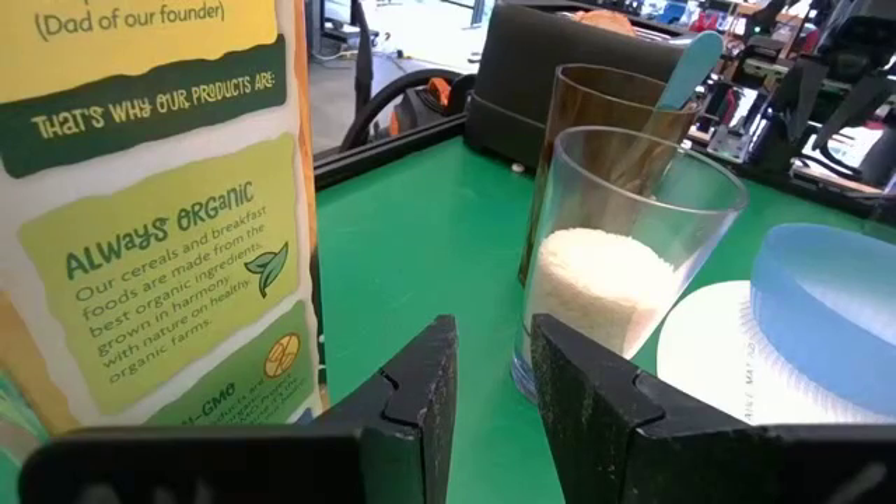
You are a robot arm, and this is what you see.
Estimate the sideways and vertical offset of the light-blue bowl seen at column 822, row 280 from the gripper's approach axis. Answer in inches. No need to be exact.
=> It's 12in right and 4in down in the gripper's frame.
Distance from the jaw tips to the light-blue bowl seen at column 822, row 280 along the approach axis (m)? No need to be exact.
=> About 0.26m along the axis.
